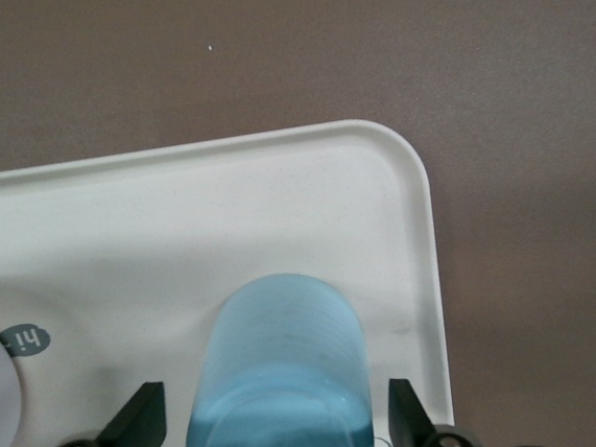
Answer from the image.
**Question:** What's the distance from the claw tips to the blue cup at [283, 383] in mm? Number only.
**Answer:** 54

